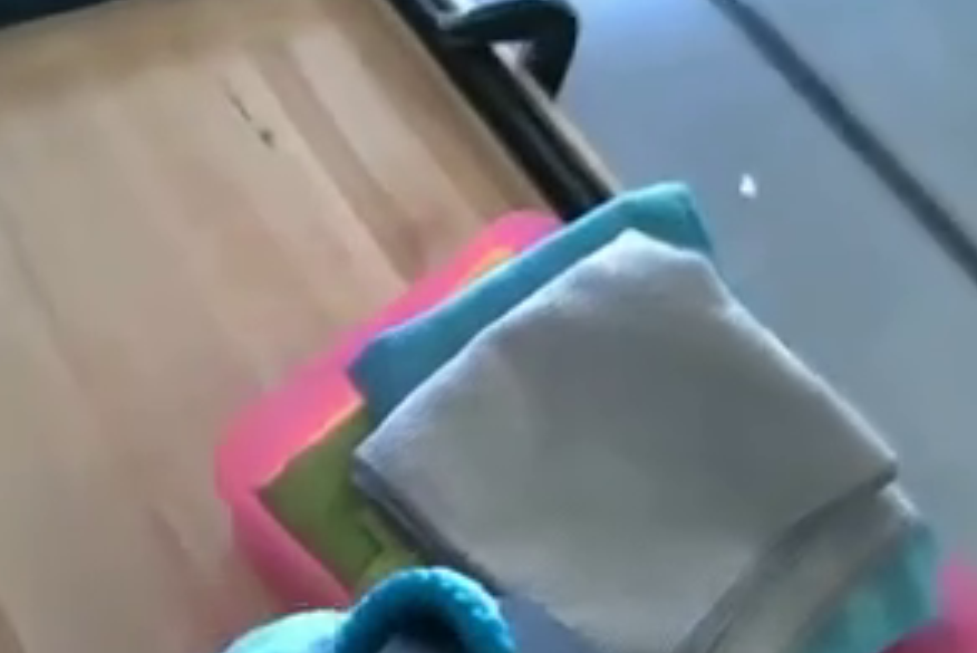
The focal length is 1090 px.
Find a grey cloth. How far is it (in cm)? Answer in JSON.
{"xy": [624, 460], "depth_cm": 38.6}
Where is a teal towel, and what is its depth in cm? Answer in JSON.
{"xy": [396, 363], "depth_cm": 41.1}
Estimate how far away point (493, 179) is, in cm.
55.8
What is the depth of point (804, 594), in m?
0.385
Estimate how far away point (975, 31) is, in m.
2.102
